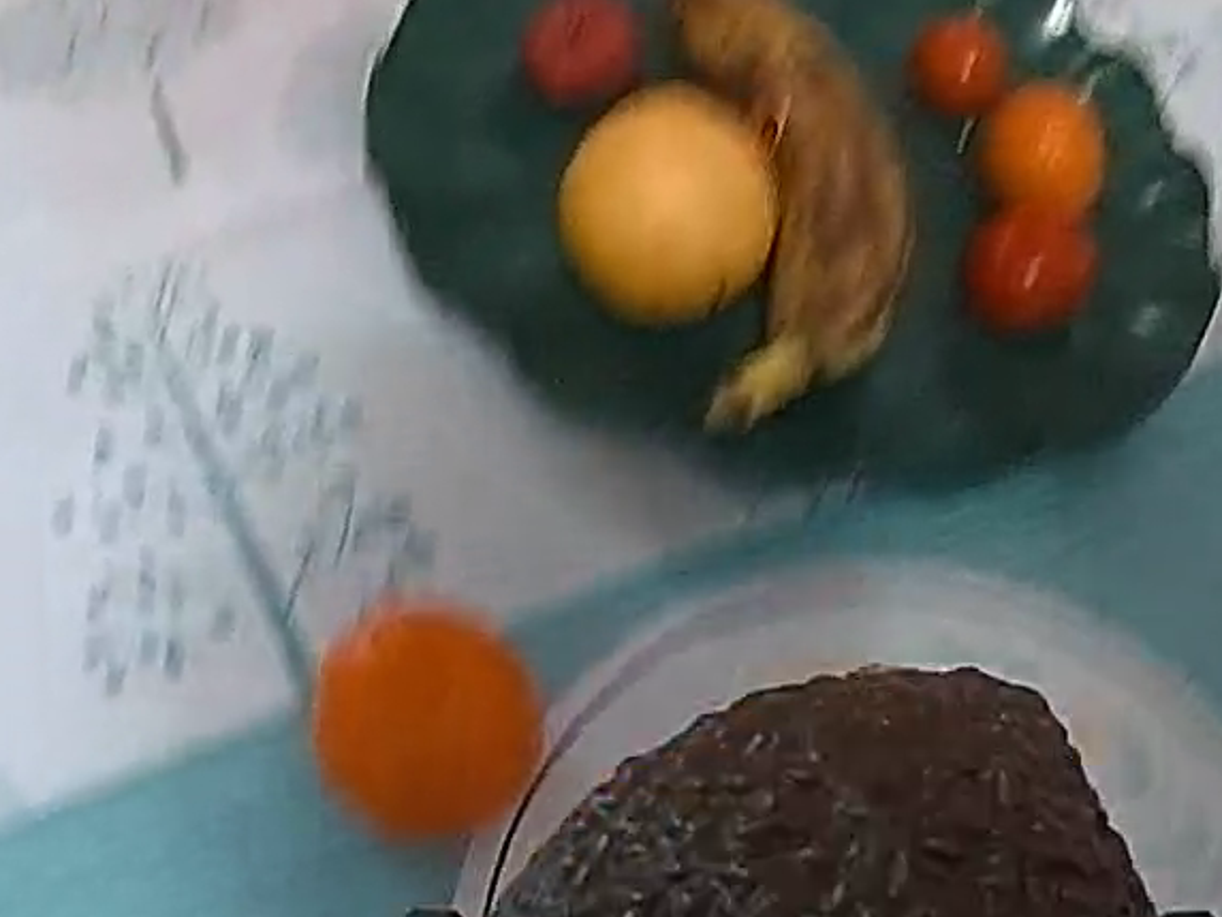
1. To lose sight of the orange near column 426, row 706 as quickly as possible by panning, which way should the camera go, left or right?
Right.
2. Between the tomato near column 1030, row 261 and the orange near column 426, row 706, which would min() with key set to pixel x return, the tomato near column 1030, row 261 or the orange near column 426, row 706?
The orange.
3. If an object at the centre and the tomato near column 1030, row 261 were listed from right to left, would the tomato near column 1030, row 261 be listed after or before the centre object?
Before.
